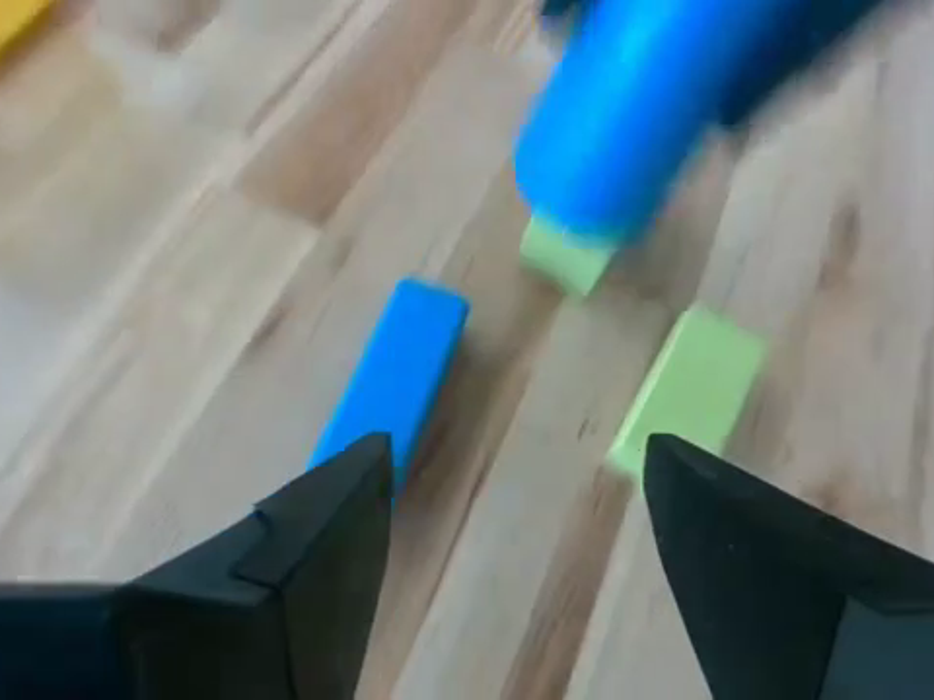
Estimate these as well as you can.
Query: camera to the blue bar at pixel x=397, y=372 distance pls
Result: 0.191 m
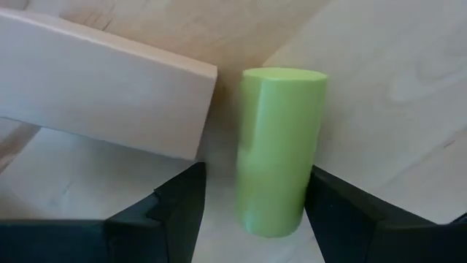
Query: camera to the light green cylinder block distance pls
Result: 0.081 m
